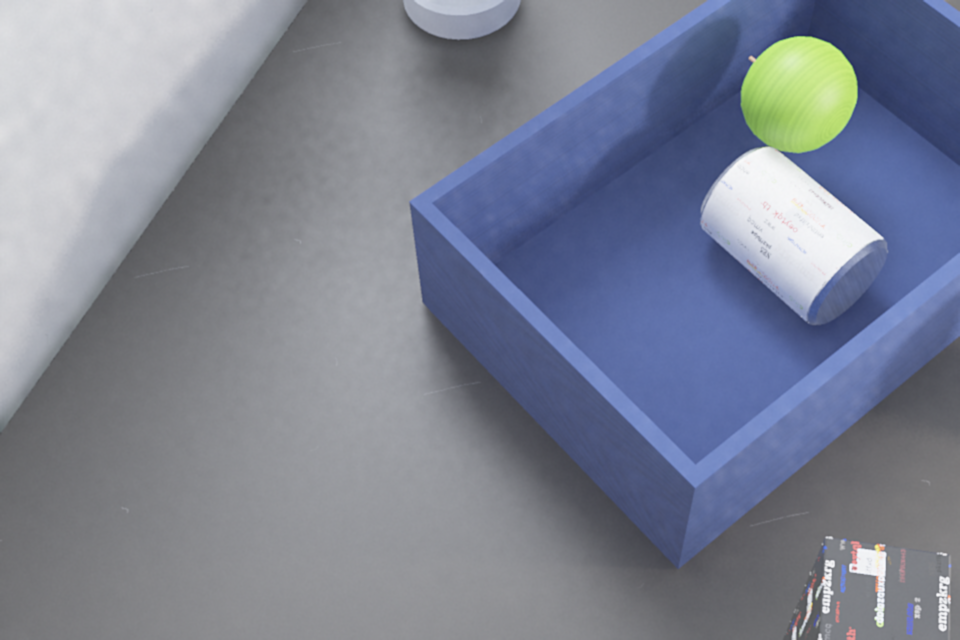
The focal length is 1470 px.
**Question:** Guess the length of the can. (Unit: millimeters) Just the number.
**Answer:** 126

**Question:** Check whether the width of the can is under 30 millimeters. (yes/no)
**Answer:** No

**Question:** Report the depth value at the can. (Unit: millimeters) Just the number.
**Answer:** 964

